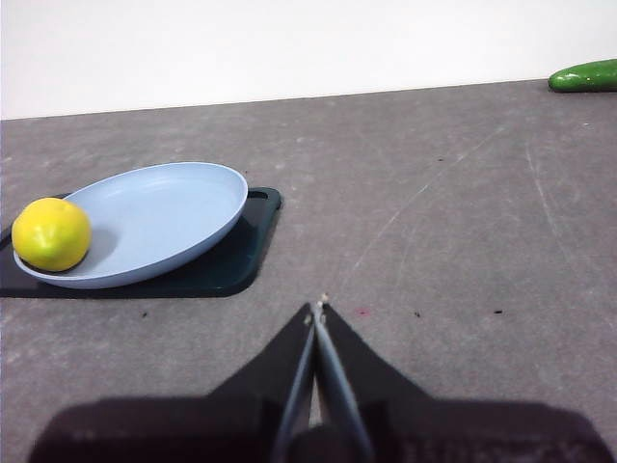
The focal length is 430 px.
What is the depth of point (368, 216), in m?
0.410
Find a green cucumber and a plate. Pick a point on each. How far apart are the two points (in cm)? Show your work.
Green cucumber: pixel (582, 75), depth ≈ 62.9 cm
Plate: pixel (164, 217), depth ≈ 42.0 cm
Difference across the image ≈ 57.1 cm
Depth difference = 62.9 - 42.0 = 20.9 cm
Distance = √(difference across the image² + depth difference²) = √(57.1² + 20.9²) = 60.8 cm
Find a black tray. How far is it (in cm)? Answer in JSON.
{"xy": [217, 265], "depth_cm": 35.5}
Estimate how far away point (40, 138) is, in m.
0.694
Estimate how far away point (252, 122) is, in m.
0.671
